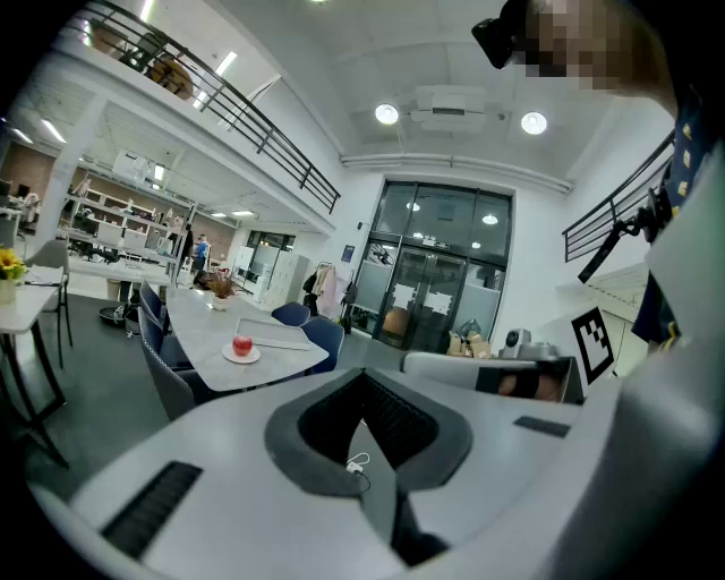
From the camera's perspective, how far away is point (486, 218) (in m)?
3.47

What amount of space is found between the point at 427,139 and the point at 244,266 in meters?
7.16

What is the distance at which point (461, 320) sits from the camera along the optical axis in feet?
11.27

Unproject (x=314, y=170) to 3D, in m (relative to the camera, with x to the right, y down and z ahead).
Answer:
(-1.178, -2.884, 3.675)

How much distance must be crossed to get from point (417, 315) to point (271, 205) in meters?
4.63

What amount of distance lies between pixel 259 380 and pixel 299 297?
14.885 feet

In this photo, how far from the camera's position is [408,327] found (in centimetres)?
384.9

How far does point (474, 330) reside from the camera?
2.80 meters

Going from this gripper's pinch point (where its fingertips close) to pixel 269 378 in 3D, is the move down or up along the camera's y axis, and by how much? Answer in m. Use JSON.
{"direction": "down", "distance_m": 0.268}

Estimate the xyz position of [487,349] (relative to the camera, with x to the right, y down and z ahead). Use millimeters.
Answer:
(2229, 1114, 2543)

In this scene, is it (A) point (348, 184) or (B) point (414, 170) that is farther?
(A) point (348, 184)

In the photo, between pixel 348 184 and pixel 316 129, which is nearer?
pixel 316 129

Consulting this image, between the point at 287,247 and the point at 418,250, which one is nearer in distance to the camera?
the point at 418,250

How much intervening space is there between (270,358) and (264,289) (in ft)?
16.83

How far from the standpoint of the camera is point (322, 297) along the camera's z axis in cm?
396.4

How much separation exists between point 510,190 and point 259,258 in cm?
812.2

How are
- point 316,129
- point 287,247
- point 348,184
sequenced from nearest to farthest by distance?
point 316,129
point 348,184
point 287,247

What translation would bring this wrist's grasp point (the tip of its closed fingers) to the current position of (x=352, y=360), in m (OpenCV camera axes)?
(-0.162, 1.183, 2.611)

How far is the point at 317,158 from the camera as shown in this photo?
373.5 centimetres

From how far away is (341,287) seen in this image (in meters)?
4.13

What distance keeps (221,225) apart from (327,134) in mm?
5630

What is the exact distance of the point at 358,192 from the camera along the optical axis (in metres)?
4.56

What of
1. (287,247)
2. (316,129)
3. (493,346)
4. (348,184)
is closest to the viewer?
(493,346)

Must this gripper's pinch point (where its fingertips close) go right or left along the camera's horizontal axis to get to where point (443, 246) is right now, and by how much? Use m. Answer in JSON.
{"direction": "right", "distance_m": 1.905}

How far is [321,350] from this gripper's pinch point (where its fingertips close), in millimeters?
880

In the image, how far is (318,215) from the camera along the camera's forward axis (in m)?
4.09

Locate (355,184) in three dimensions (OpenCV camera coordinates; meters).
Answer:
(-0.206, -3.066, 4.643)
